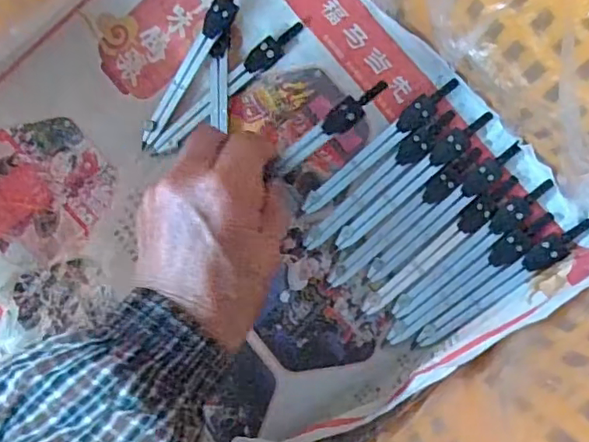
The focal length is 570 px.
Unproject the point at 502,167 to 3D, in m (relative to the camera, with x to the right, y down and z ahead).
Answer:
(0.117, -0.030, 0.323)

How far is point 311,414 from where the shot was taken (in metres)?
0.331

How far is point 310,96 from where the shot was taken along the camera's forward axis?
0.337 m

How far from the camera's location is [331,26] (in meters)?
0.337

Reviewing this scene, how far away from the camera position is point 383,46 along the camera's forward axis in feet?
1.094

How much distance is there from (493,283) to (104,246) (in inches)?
8.90

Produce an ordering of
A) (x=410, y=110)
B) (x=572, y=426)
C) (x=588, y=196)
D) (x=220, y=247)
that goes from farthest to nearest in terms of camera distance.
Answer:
(x=410, y=110), (x=588, y=196), (x=220, y=247), (x=572, y=426)

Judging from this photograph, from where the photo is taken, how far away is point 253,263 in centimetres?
26.0

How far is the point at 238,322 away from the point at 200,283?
2.6 centimetres

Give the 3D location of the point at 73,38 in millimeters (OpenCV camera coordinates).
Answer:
(-131, -108, 342)

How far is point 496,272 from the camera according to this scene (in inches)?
12.46

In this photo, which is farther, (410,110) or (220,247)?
(410,110)

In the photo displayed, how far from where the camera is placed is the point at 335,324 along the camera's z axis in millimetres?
335

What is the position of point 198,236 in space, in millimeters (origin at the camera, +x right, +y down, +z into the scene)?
(-41, 6, 245)

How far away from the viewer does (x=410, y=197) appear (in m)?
0.327

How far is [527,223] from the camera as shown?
1.028 ft

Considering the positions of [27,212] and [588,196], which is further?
[27,212]

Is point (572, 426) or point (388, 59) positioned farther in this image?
point (388, 59)

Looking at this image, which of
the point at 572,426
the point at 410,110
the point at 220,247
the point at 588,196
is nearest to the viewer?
the point at 572,426

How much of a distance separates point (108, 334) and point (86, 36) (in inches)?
7.61

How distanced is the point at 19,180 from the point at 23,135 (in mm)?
28

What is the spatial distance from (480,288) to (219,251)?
0.156 metres

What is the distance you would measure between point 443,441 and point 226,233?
0.402 feet
